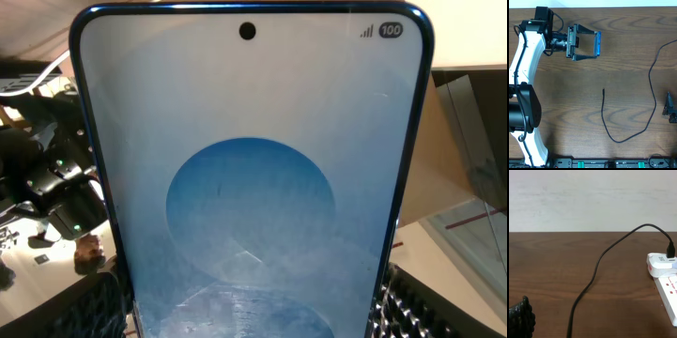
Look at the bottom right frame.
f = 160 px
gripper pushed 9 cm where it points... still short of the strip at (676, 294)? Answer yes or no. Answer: Yes.
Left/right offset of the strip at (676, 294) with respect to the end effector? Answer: Right by 12.7 cm.
